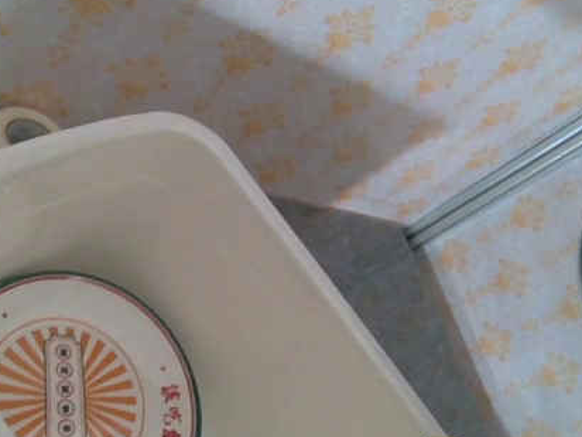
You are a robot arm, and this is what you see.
> Find the depth of the spot at pixel 346,47. Use mm.
532
> Guess how far the spot at pixel 336,133 is from the lens. Use mm.
641
> Tell which is farther away: the spot at pixel 407,436 or the spot at pixel 130,19.
spot at pixel 130,19
> Along the viewing direction, how far away is the spot at pixel 557,55, in mm?
647
> Camera-to-spot at pixel 37,334 range, in mm?
347
> Straight-line distance, the spot at pixel 336,133 to the spot at pixel 37,334, in mm?
403
> how far between the spot at pixel 557,55 and the spot at pixel 407,436
Use mm.
477
> What's the distance between the spot at pixel 156,143 and the spot at pixel 346,47, in mm?
263
